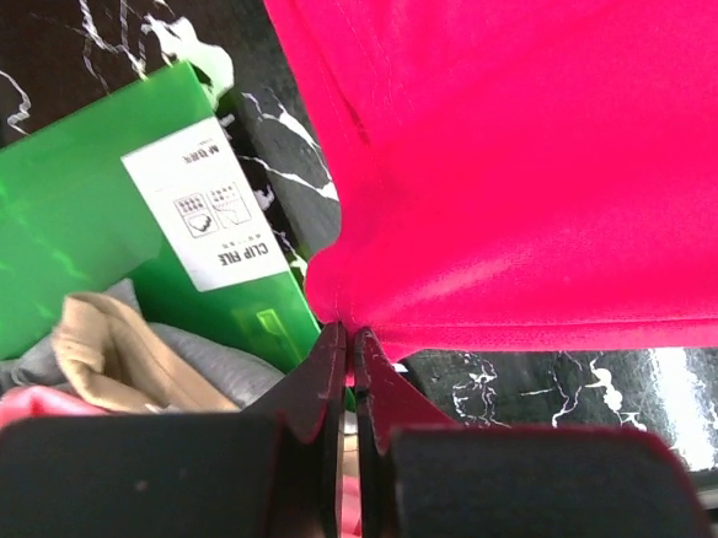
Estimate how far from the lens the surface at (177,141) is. 197 millimetres
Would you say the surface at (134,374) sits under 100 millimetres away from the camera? nope
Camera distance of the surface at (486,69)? 154 millimetres
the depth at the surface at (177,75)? 184 millimetres
